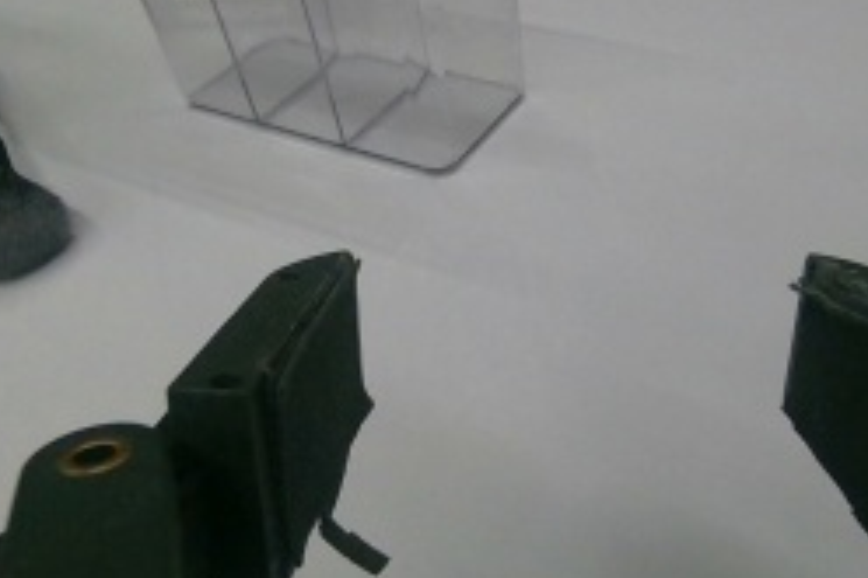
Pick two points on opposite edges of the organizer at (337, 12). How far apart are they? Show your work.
Real size ≈ 13.4 cm
Edges: (148, 21), (516, 21)
Size in pixels = 516 − 148 = 368 px
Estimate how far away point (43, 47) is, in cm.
34.5
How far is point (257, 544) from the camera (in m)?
0.073
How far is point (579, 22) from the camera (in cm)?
32.4
